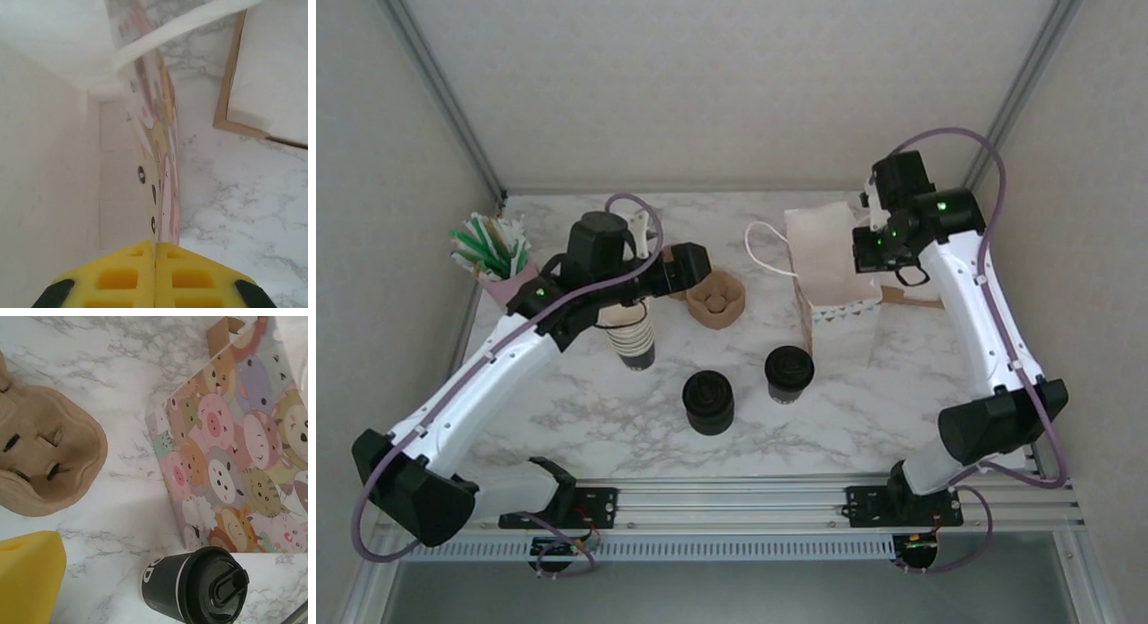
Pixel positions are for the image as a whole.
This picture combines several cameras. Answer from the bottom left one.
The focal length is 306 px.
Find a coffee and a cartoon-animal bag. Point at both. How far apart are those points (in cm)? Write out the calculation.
Coffee: at (194, 589), depth ≈ 30.2 cm
Cartoon-animal bag: at (250, 461), depth ≈ 29.1 cm
Gap in the image plane ≈ 13.9 cm
Depth gap = 30.2 − 29.1 = 1.1 cm
Straight-line distance = √(gap in the image plane² + depth gap²) = √(13.9² + 1.1²) = 13.9 cm
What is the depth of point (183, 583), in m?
0.305
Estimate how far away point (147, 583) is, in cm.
36.5
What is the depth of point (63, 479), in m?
0.293
